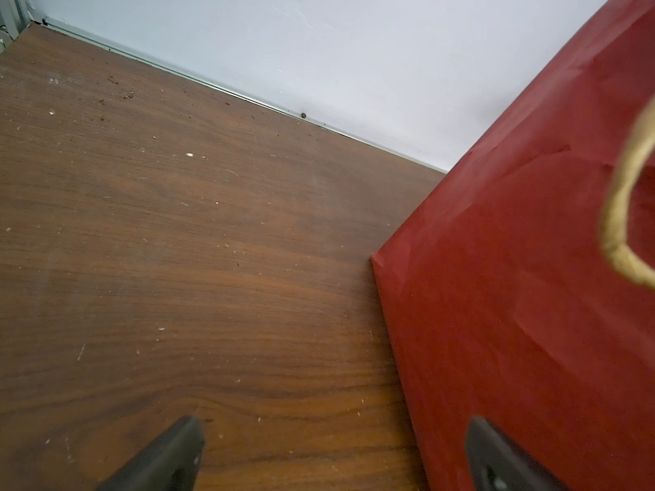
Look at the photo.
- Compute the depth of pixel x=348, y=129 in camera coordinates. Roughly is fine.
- 19 inches
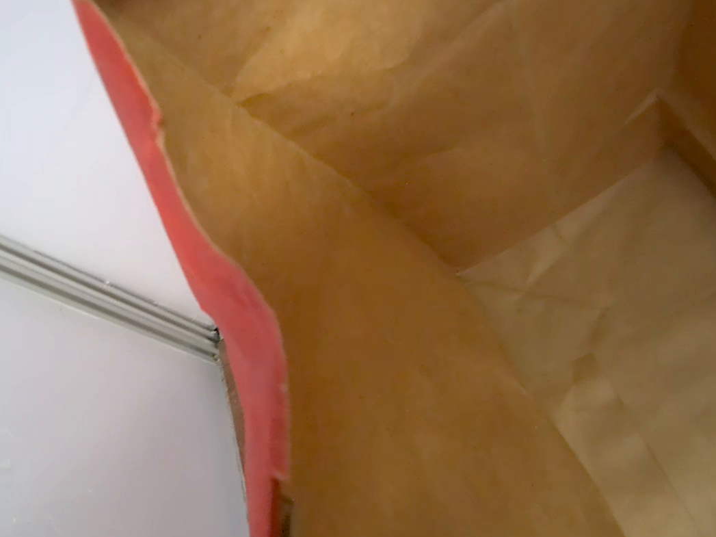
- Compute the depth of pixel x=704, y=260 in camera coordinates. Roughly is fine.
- 12 inches
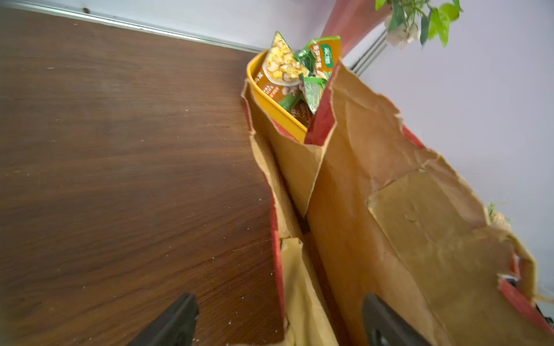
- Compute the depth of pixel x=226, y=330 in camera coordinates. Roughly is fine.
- 9 inches
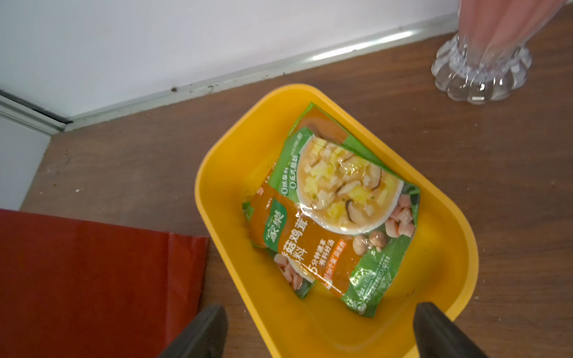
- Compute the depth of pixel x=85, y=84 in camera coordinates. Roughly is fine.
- 19 inches
